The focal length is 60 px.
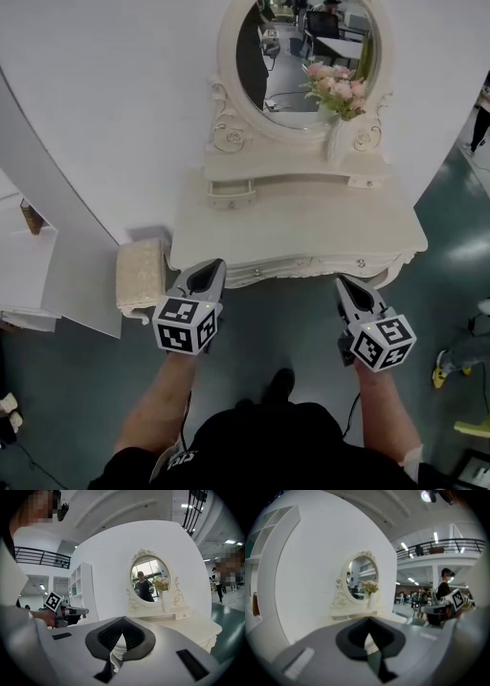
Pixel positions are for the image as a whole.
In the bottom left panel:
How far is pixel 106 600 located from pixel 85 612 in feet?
2.440

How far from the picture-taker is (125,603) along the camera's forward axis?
0.793m

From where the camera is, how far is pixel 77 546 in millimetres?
1921

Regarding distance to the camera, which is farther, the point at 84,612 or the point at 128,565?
the point at 128,565

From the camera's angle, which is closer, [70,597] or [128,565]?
[128,565]

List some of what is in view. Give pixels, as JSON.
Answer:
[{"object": "mirror", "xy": [149, 579]}]

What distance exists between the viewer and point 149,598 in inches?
25.35

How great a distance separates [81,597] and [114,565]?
1339 mm

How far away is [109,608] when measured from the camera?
922 mm

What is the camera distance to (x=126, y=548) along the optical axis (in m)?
0.766

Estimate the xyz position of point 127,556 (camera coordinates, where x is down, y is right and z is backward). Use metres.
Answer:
(-0.450, 0.068, -0.763)

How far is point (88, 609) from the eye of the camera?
949mm

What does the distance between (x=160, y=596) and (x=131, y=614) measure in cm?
41.2

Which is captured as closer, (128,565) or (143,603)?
(143,603)

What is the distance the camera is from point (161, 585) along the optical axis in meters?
0.489

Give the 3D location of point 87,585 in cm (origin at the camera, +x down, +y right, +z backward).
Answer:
(-4.9, -69.4, -101.8)

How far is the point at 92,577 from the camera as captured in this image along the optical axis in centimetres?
115.8

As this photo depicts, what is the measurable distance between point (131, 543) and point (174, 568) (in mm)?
680
